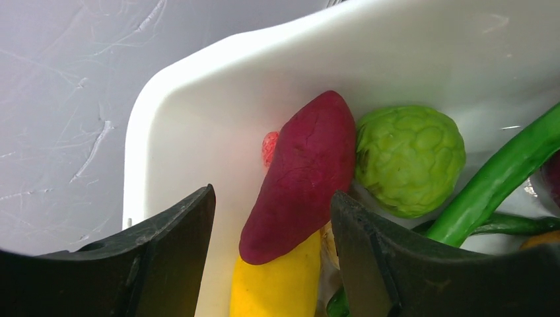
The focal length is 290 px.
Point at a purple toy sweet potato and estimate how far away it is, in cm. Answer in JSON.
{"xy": [314, 160], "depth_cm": 15.3}
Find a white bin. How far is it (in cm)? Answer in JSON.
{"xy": [457, 55], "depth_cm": 12.6}
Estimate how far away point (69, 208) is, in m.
0.24
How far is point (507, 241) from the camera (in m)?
0.18
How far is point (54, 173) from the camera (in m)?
0.22
